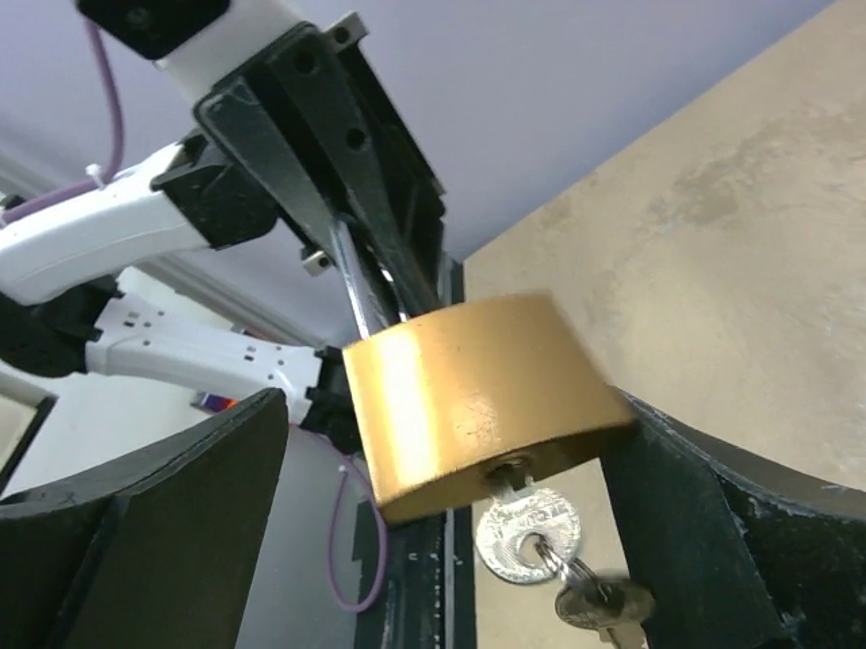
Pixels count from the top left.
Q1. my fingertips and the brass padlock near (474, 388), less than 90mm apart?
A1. Yes

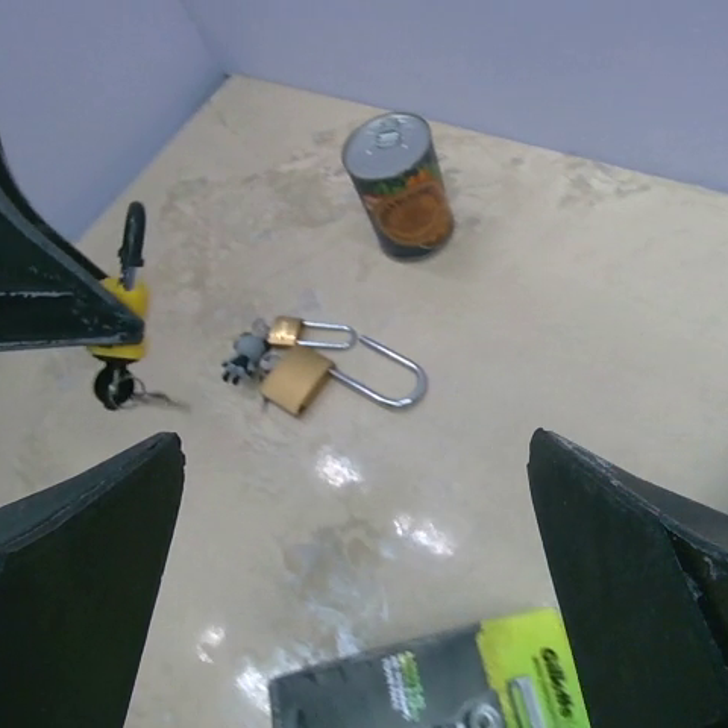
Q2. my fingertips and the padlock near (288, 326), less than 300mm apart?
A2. No

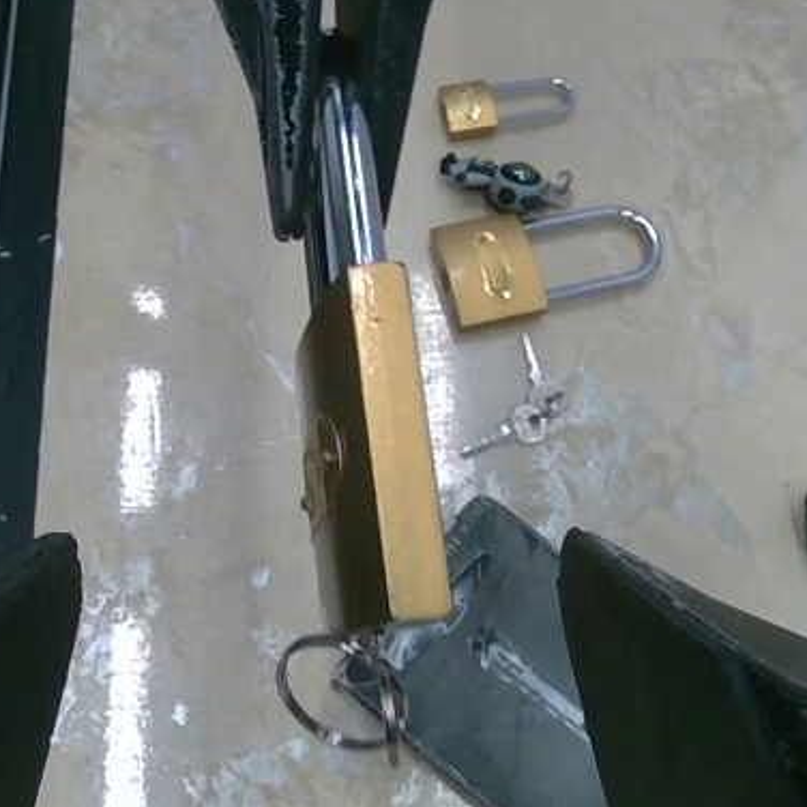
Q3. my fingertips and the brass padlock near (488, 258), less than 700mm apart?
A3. Yes

